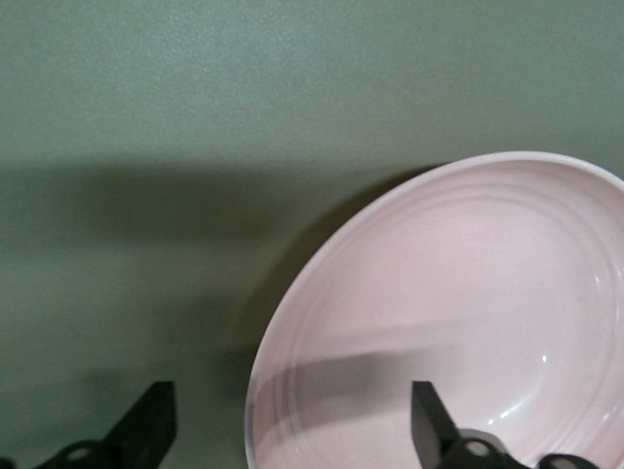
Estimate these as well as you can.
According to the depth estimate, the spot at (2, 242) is 133 mm from the camera.
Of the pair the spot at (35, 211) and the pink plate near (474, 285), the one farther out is the pink plate near (474, 285).
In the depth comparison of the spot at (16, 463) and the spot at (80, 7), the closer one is the spot at (80, 7).
